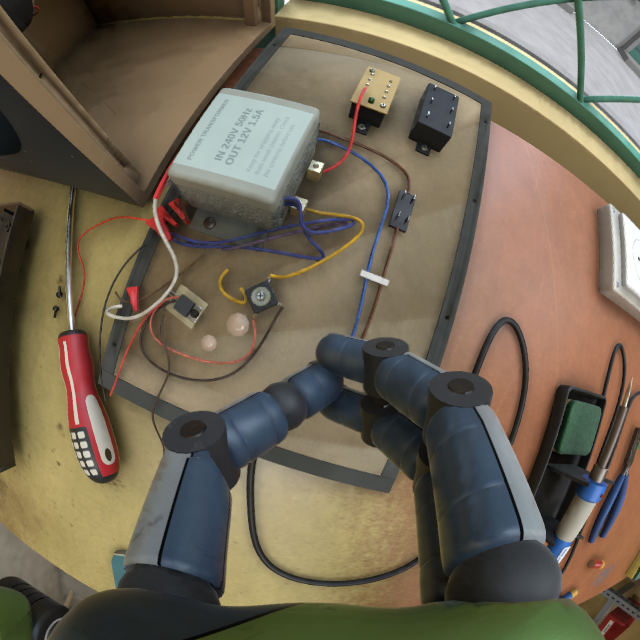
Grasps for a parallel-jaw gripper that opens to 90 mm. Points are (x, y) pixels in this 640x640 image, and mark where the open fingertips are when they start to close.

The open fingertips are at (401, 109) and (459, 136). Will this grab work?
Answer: Yes

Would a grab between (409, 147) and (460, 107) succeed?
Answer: Yes

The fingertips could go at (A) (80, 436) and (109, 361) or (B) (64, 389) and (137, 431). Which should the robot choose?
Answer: B

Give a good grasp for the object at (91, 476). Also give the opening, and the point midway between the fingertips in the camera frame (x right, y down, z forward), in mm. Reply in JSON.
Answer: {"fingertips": [[64, 409], [127, 390]], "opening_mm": 67, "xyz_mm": [-159, 57, 167]}

